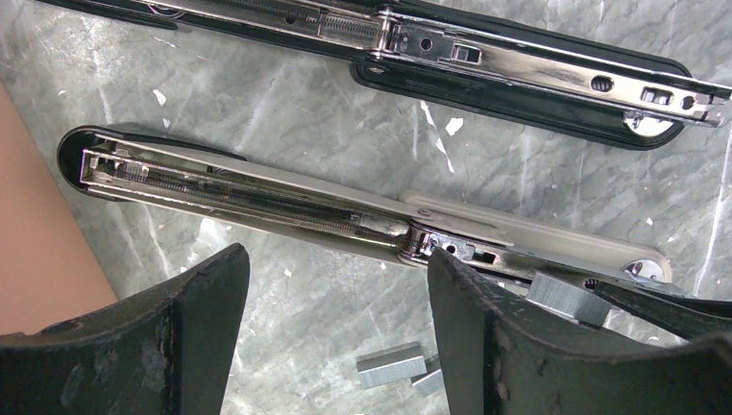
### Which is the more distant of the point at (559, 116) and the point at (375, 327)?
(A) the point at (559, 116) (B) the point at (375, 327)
(B)

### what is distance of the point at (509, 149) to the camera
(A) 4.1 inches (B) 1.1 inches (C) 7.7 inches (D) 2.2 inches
(C)

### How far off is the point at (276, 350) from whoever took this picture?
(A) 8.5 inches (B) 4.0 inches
(A)

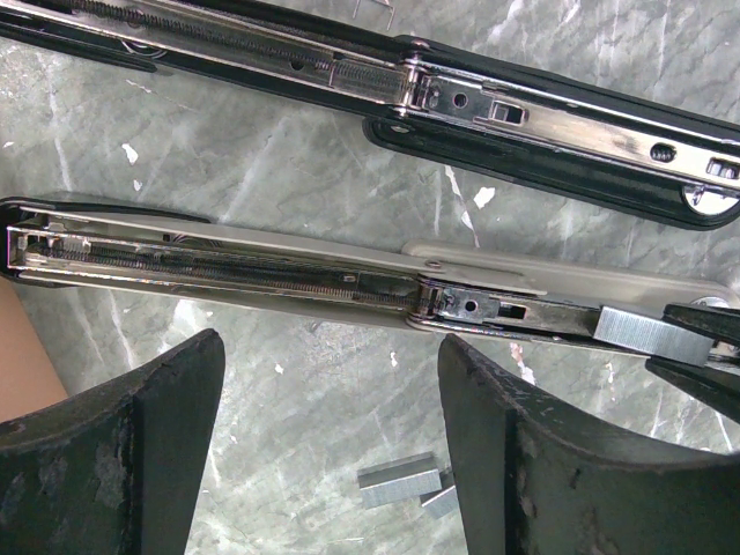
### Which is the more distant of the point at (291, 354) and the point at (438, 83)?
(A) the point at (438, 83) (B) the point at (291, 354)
(B)

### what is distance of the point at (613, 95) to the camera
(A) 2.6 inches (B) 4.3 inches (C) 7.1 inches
(C)

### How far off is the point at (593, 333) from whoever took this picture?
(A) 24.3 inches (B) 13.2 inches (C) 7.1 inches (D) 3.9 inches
(C)

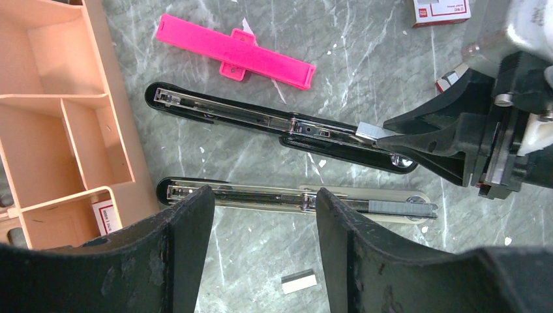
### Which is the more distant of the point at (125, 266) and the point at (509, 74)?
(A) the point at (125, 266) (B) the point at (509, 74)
(B)

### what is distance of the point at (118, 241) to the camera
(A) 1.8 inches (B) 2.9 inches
(B)

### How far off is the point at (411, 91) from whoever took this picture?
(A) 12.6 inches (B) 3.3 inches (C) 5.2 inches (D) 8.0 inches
(A)

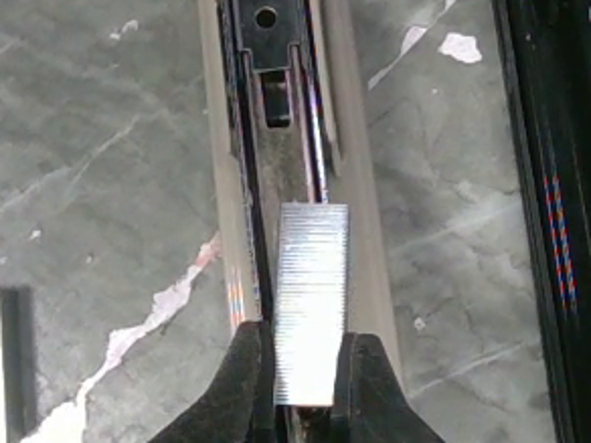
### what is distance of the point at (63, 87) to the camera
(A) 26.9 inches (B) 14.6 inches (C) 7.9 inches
(C)

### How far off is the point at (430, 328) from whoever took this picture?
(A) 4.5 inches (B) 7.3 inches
(B)

